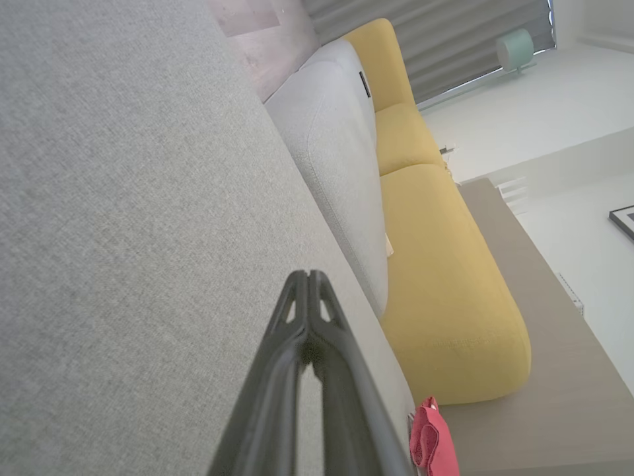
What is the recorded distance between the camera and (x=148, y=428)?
0.140m

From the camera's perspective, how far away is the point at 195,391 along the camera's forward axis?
167mm

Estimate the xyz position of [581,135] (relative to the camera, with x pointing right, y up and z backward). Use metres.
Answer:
(1.499, 0.580, -1.848)

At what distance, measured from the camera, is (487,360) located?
82.7 centimetres

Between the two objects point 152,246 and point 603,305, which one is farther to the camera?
point 603,305

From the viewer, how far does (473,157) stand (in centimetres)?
217.1

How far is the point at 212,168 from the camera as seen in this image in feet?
0.767

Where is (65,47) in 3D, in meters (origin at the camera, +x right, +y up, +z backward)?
(-0.124, 0.095, -0.153)

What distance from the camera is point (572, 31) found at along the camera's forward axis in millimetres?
3098

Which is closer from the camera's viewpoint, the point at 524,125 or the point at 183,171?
the point at 183,171

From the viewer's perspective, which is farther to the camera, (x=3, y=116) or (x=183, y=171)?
(x=183, y=171)

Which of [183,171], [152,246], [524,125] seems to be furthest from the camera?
[524,125]

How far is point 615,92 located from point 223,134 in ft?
9.305

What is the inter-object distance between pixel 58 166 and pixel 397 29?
3854 mm

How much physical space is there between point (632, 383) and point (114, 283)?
157.1 centimetres

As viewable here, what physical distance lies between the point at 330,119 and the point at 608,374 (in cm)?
104.5

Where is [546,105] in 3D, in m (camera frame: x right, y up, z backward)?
(1.628, 0.942, -2.328)

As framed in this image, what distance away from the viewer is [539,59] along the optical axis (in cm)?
316.2

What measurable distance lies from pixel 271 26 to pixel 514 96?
2.032 meters

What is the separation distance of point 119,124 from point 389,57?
2.864 metres

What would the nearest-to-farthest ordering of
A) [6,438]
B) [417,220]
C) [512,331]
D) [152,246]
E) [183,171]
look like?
[6,438] < [152,246] < [183,171] < [512,331] < [417,220]

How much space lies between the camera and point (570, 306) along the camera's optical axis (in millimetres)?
1089

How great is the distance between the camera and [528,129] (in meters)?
2.155
